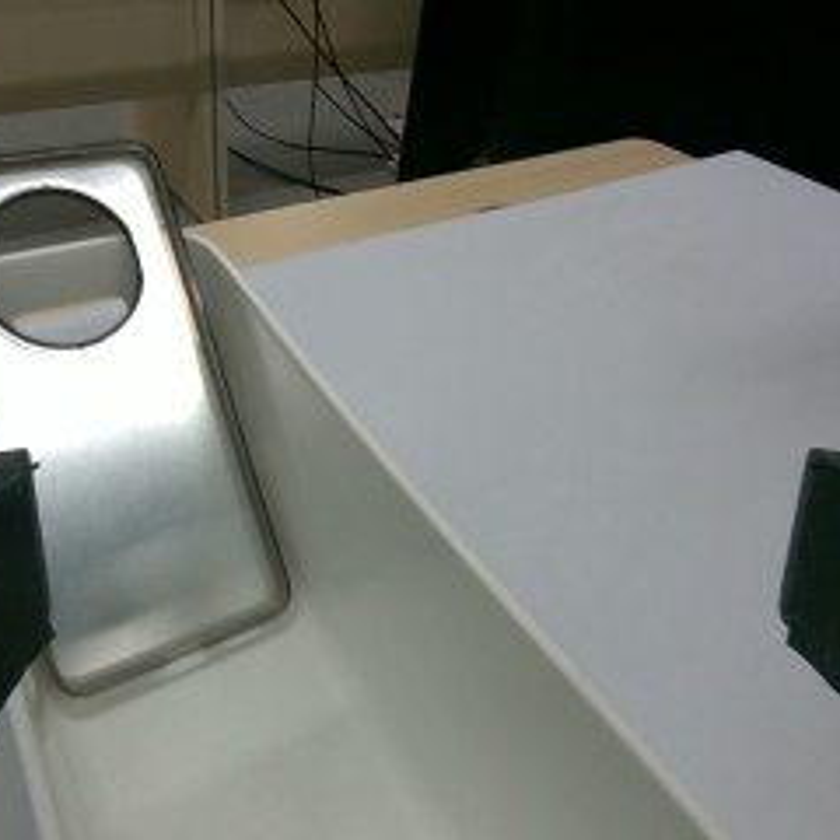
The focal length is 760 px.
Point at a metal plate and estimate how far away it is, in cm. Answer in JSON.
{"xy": [113, 400], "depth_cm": 24.2}
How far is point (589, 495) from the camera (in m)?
0.32
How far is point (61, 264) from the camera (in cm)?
24.9
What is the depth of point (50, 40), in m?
1.44
